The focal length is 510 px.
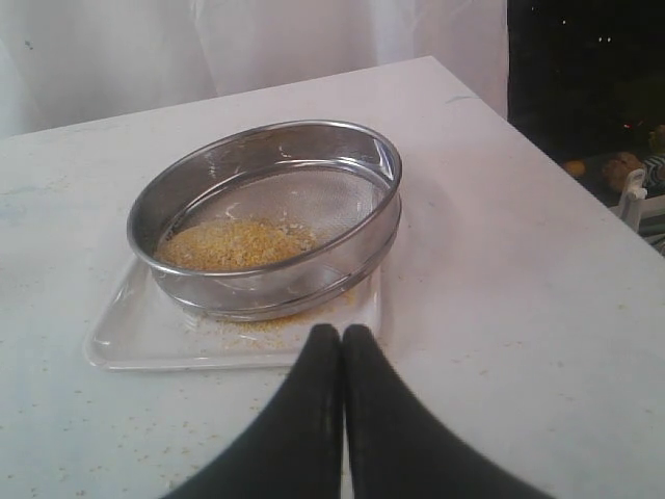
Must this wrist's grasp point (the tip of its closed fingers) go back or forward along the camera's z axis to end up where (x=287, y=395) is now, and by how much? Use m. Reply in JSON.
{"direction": "back", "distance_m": 0.035}

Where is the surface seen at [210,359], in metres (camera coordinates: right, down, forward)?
(-0.078, 0.084, 0.330)

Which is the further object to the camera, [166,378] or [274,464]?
[166,378]

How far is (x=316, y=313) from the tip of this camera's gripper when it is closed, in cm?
23.0

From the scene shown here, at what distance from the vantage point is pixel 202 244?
40.8 centimetres

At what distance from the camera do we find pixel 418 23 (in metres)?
0.70

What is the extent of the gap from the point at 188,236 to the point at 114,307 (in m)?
0.08

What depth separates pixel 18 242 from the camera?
464 mm

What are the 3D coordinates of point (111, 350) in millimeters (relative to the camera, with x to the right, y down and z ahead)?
(-148, 83, 347)

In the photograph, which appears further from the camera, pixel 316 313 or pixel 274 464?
pixel 316 313

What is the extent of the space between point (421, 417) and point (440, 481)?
0.02m

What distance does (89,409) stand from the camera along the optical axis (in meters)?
0.31

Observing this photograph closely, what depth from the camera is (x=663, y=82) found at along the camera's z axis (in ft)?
5.36

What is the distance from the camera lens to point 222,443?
0.28 meters

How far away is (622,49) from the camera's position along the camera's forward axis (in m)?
1.72

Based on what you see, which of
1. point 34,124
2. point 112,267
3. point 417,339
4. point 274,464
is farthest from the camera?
point 34,124

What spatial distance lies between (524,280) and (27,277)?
388 mm

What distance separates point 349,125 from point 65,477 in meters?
0.32

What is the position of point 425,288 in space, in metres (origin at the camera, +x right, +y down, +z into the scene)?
(0.065, 0.042, 0.356)

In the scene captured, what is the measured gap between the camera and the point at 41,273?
1.392 ft

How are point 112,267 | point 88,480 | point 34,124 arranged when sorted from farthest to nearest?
point 34,124
point 112,267
point 88,480

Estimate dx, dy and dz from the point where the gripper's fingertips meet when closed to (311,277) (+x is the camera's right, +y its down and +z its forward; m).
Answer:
(-0.014, -0.003, 0.201)

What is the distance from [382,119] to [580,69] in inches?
58.72

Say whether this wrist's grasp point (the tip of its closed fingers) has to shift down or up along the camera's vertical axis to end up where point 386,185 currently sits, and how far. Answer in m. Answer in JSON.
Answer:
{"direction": "up", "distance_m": 0.069}

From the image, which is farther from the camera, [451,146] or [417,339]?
[451,146]

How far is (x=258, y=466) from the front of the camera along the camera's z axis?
0.214ft

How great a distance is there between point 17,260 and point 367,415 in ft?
1.49
